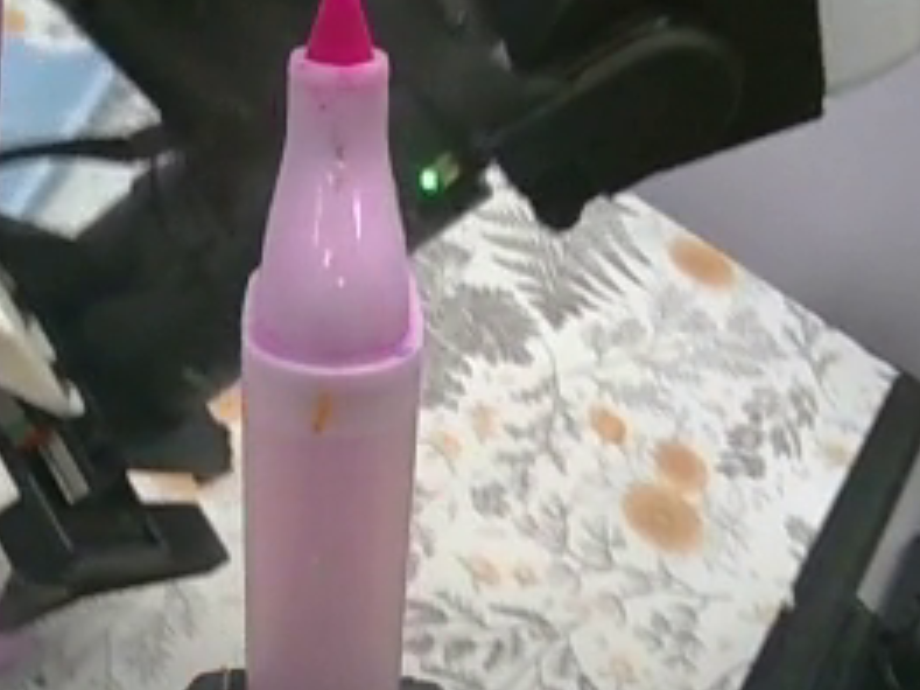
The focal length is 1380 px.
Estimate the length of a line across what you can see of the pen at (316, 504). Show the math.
Real size ≈ 1.4 cm
Edge pixels: (243, 504), (411, 504)
Size in pixels = 411 - 243 = 168 px
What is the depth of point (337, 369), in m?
0.103
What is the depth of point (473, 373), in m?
0.635
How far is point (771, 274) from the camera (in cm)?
82.5
